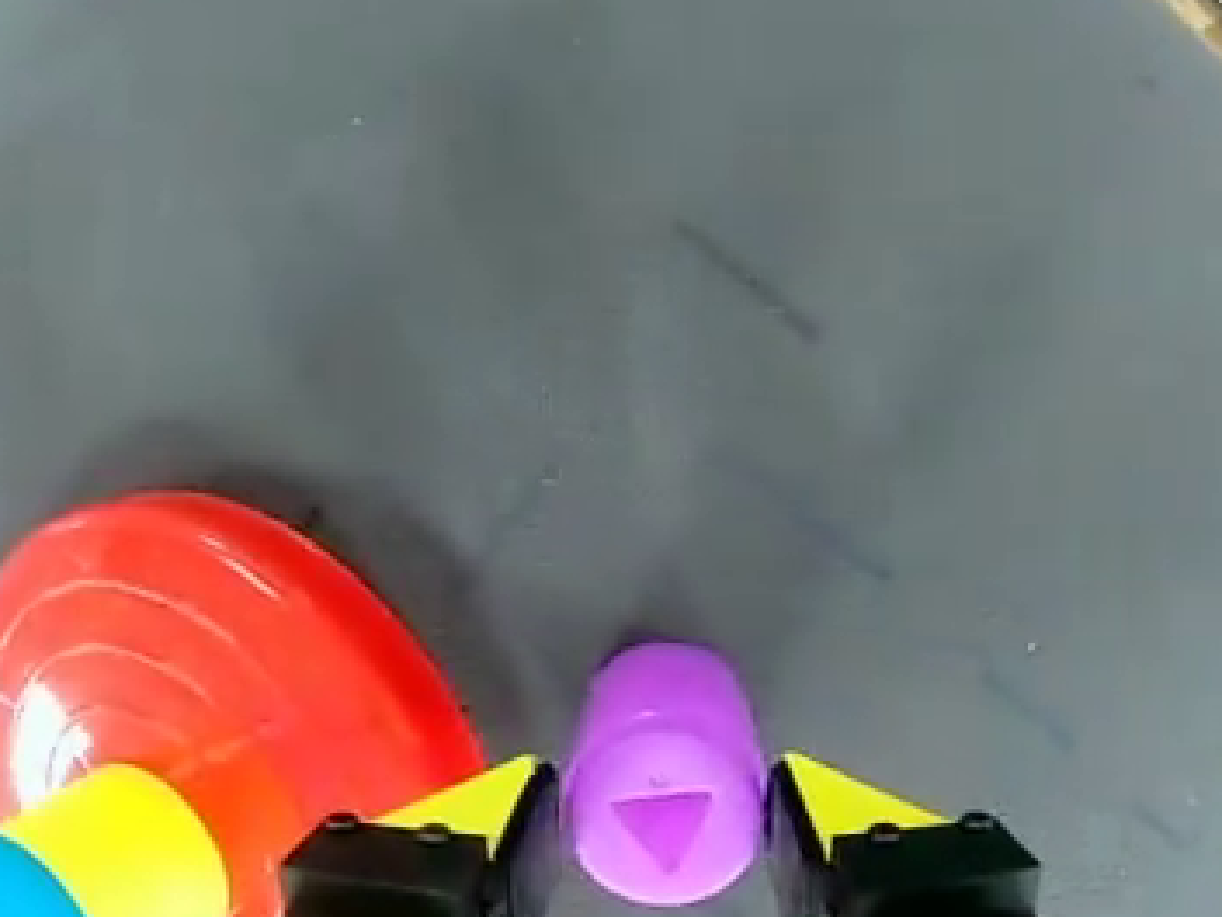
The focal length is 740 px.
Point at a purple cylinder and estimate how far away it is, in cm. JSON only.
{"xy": [668, 779], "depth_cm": 9.6}
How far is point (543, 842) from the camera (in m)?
0.098
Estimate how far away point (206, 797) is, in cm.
12.9
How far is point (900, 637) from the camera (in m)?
0.160
